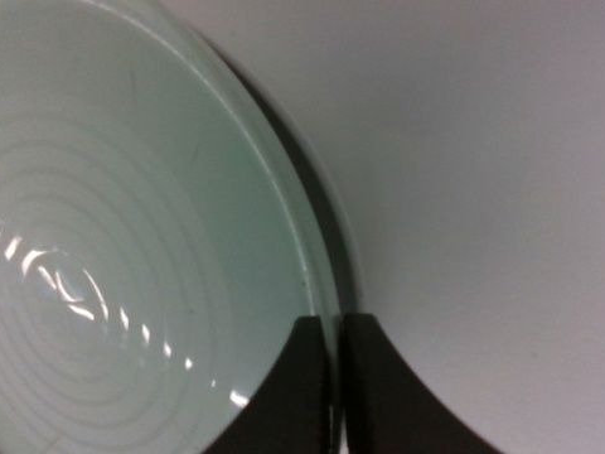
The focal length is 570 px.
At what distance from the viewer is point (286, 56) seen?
15.8 centimetres

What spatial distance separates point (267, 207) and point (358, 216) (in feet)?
0.085

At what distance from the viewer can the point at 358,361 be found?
0.104 meters

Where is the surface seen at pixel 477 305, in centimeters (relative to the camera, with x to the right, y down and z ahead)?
(5.0, 2.3, 16.2)

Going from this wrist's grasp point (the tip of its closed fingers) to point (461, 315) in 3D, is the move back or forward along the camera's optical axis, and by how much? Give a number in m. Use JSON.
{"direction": "forward", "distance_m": 0.045}

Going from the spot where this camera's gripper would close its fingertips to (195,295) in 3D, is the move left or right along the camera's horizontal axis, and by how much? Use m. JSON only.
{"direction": "left", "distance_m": 0.042}

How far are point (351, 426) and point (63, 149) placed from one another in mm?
122

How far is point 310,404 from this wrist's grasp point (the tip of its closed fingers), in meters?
0.031

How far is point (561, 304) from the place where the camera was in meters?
0.159

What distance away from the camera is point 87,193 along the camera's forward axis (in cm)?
17.7

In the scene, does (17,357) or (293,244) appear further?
(17,357)

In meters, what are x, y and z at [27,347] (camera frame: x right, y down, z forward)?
(-0.094, 0.041, 0.196)

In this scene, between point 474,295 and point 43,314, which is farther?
point 43,314

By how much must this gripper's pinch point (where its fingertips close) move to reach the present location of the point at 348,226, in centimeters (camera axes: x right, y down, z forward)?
(0.4, -3.3, 4.5)

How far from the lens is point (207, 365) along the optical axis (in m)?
0.179

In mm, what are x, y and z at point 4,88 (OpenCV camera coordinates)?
(-89, -41, 172)

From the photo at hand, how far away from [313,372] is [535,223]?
88 millimetres

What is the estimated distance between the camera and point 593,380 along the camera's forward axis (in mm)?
160

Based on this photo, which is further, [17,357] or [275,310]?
[17,357]

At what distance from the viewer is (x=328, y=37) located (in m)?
0.154

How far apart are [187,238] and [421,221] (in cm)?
6.9

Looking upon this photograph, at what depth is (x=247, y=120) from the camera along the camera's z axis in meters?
0.158

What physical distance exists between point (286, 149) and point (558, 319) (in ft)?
0.298

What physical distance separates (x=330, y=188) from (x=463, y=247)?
0.041 meters

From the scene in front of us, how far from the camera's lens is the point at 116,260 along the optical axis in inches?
7.10
